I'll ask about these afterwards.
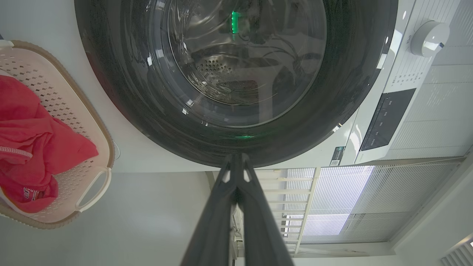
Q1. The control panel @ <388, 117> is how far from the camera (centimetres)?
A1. 39.8 cm

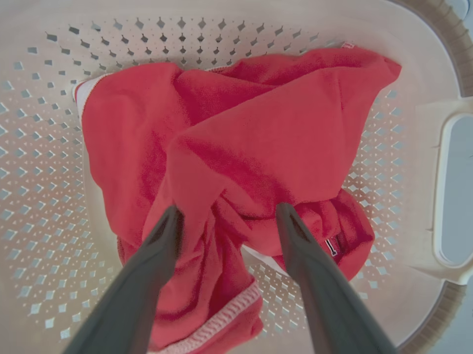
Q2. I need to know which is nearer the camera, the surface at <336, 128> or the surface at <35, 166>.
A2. the surface at <336, 128>

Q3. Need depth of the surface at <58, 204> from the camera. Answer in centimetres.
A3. 19.5 cm

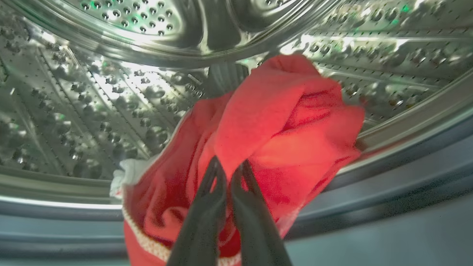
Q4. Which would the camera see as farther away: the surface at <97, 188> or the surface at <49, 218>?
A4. the surface at <97, 188>

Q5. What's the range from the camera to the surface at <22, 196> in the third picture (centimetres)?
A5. 15.1 cm

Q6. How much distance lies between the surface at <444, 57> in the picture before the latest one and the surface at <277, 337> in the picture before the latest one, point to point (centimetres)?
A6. 20.4 cm

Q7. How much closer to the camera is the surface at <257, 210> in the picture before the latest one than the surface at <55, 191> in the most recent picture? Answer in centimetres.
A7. 3.9 cm

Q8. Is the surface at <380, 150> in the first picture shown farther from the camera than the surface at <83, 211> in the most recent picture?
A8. yes

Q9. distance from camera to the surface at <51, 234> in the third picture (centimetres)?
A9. 14.8 cm

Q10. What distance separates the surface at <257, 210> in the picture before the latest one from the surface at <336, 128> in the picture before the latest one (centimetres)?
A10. 6.3 cm

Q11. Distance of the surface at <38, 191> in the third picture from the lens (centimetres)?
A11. 16.0 cm

